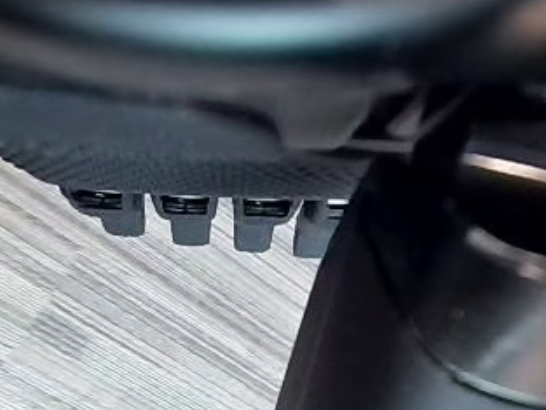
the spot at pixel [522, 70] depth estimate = 0.05 meters.
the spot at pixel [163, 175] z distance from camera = 0.07 meters.
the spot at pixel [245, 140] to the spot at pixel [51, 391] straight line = 0.55 meters.
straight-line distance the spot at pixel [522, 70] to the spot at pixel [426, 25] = 0.01 meters.
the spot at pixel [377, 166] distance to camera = 0.06 meters.
